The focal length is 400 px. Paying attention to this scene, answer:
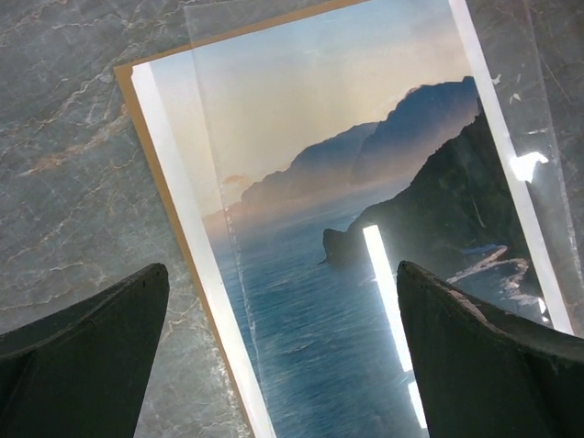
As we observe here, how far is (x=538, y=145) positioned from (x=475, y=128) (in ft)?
0.22

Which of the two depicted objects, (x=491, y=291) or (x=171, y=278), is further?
(x=491, y=291)

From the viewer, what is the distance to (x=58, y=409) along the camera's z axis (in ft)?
0.25

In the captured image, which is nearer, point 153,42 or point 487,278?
point 153,42

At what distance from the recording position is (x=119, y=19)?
12.52 inches

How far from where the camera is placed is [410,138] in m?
0.35

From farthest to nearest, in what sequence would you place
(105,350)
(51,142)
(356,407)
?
(356,407), (51,142), (105,350)

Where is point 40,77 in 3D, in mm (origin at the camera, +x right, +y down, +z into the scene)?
(-199, -112, 309)

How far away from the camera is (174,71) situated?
1.048 feet

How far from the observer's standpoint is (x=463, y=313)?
0.09 m

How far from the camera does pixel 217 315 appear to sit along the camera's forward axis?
0.32 metres

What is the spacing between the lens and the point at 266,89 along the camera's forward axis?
13.00 inches

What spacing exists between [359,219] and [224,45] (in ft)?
0.60

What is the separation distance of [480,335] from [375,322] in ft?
0.87

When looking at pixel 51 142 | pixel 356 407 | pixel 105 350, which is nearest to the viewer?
pixel 105 350

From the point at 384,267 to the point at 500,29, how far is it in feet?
0.80

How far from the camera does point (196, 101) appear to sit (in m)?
0.32

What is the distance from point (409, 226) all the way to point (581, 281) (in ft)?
0.58

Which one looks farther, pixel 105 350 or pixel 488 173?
pixel 488 173

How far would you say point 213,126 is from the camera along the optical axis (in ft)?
1.06

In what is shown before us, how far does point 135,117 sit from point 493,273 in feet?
1.09

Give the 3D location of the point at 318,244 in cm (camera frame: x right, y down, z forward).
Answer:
(2.2, 2.2, 33.5)

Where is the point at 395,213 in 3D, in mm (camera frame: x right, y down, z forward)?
(89, -5, 344)
